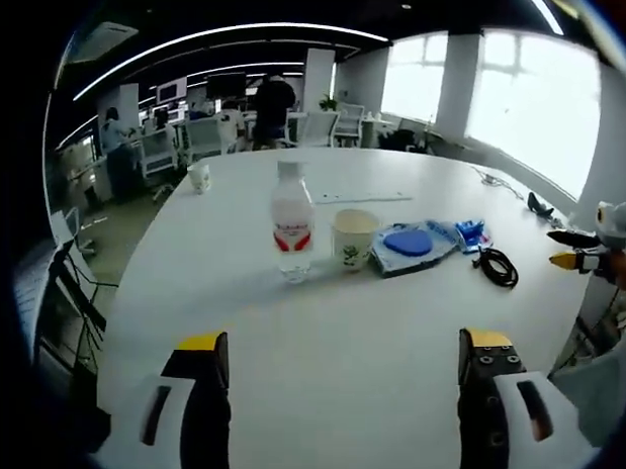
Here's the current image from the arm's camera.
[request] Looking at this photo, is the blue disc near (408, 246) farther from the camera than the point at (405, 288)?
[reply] yep
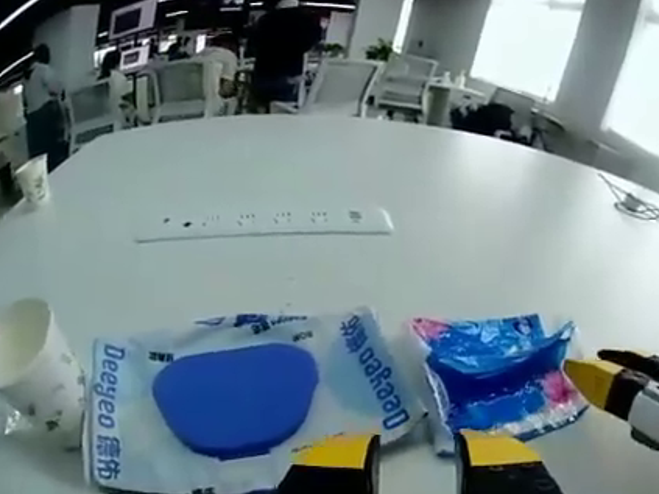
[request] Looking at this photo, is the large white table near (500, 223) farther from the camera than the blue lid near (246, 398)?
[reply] yep
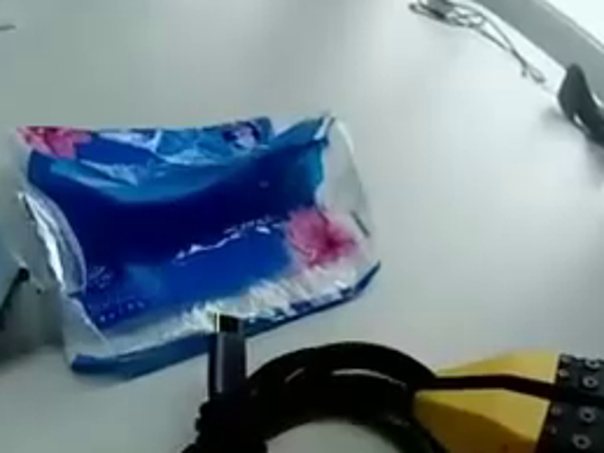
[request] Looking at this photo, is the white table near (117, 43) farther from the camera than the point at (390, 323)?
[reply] yep
